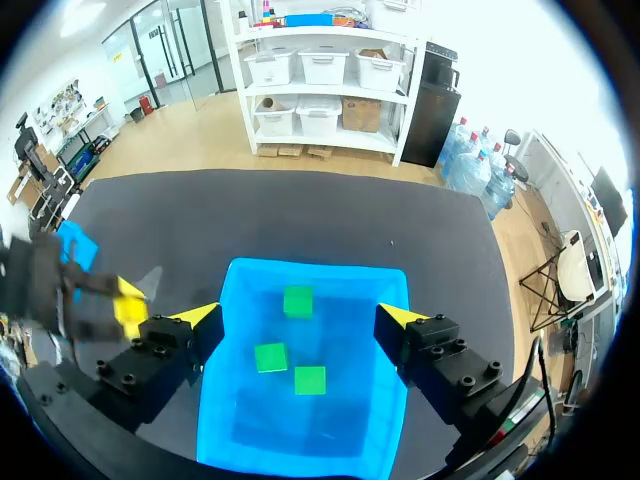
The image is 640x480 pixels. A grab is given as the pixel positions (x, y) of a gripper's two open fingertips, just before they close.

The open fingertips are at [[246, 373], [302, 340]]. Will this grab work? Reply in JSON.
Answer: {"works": false, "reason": "blocked"}

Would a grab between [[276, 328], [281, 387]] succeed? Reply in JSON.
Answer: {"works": true}

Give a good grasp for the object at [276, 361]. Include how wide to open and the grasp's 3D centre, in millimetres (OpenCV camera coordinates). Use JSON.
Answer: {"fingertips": [[268, 326], [279, 389]], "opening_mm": 73, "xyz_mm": [-36, 132, 194]}

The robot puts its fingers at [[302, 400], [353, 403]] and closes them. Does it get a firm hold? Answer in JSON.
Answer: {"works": false, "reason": "slips"}

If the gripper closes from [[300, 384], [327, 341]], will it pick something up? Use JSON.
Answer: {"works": false, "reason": "finger_hits_object"}

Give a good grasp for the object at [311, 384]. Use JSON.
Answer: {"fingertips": [[290, 391], [331, 363]]}

